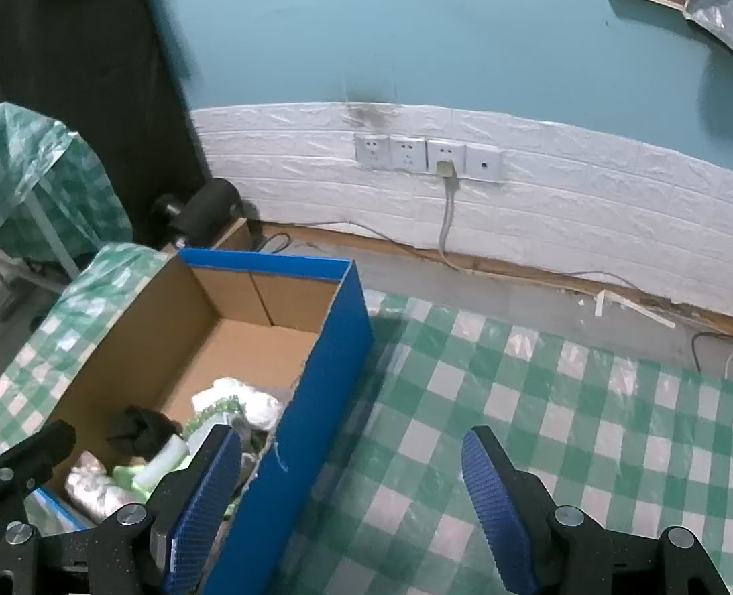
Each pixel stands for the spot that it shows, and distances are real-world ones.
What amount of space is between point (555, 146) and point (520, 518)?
84.0 cm

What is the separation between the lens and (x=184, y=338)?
46.9cm

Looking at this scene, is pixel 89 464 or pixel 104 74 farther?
pixel 104 74

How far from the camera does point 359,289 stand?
39.0 centimetres

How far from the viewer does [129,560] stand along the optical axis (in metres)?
0.057

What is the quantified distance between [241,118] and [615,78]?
0.885 meters

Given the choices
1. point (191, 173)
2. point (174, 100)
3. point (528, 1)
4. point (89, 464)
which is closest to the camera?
point (89, 464)

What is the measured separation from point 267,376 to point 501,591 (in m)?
0.323

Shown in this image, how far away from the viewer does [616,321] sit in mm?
880

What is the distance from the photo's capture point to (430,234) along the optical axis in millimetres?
1047

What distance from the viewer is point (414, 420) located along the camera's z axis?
0.371 meters

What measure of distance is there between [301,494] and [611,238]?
861mm

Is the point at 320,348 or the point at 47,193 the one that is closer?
the point at 320,348

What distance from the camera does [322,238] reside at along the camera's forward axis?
118.9cm

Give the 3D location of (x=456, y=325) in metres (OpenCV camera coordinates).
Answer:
(0.096, 0.030, 0.435)

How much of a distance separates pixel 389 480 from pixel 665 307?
93.4 cm

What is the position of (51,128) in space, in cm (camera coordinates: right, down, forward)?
(-50.5, -28.9, 49.0)

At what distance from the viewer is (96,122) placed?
77.7 centimetres

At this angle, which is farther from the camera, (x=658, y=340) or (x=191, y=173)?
(x=191, y=173)

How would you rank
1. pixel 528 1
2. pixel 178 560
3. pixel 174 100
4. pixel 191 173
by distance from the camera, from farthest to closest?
pixel 191 173
pixel 174 100
pixel 528 1
pixel 178 560

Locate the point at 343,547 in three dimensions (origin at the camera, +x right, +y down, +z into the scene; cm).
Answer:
(-1.7, 20.2, 29.3)

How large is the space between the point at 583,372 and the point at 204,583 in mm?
388

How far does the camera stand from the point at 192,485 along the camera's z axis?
0.270ft
